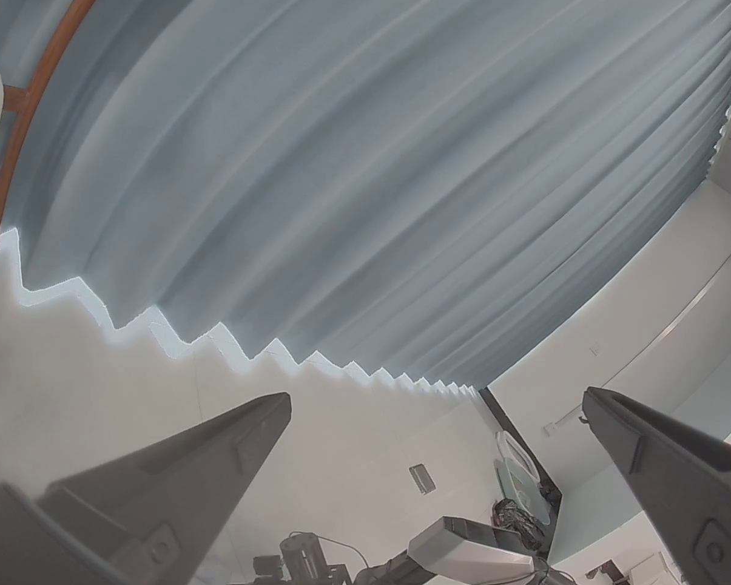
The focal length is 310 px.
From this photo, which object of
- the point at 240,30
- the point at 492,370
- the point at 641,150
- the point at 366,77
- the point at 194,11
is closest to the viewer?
the point at 194,11

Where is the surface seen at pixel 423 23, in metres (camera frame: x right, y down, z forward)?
(0.089, -0.505, 0.455)

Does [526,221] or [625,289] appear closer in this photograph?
[526,221]

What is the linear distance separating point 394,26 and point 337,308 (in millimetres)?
775

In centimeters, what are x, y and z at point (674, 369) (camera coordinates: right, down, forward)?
(220.1, 67.6, 160.8)

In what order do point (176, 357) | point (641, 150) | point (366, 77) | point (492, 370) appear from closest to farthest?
point (366, 77), point (176, 357), point (641, 150), point (492, 370)

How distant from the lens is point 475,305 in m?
1.31

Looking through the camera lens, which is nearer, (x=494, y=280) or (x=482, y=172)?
(x=482, y=172)

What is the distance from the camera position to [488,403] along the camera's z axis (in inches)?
98.68

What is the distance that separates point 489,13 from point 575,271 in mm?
1557

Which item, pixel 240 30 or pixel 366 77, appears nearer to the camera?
pixel 240 30

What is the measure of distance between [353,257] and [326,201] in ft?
0.68

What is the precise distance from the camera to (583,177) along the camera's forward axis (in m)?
0.91

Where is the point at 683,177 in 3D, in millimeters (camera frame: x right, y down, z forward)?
(2134, -717, 1341)

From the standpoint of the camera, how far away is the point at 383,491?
0.97 meters

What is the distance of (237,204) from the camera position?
25.12 inches

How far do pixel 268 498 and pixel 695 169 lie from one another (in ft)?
9.74

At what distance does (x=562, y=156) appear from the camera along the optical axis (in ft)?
2.57

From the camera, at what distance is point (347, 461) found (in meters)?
0.97

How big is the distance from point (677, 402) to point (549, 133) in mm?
2293

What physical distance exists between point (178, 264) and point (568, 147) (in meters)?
1.10

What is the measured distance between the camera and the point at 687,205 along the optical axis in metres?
1.71

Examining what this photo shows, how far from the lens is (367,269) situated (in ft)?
3.10
